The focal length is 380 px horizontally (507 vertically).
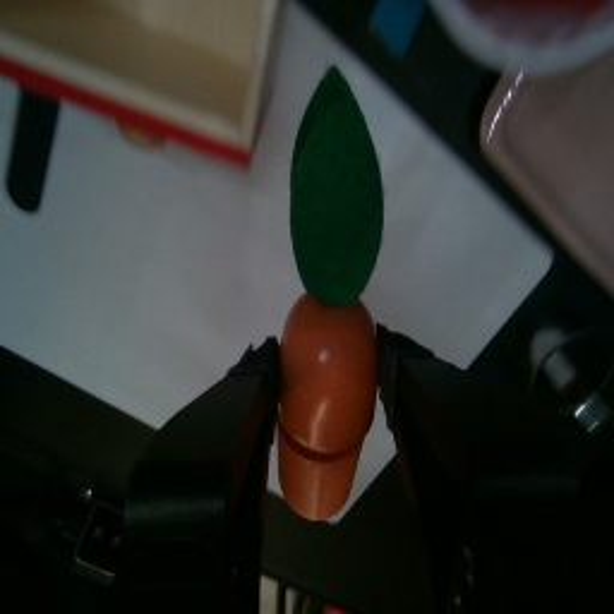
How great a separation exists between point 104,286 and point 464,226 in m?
0.255

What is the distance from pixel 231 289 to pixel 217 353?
0.149 feet

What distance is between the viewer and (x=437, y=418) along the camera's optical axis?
0.088 m

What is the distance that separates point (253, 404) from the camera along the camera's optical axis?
95 millimetres

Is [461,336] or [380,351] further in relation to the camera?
[461,336]

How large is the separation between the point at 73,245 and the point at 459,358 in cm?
28.5

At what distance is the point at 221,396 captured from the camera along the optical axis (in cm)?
9.8

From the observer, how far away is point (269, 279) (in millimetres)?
265

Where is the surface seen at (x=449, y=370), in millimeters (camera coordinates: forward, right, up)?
(105, 40, -13)

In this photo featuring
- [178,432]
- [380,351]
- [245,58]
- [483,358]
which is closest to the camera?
[178,432]

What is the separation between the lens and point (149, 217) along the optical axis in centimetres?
25.4

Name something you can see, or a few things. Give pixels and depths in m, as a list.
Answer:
- carrot (329, 404): 0.117 m

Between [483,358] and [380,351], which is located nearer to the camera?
[380,351]

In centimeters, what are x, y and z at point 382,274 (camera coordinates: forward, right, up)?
(25.9, 5.2, 1.7)

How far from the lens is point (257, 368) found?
0.114 m

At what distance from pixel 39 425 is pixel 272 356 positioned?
1.036ft

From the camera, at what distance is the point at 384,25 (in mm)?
204

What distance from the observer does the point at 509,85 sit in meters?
0.212
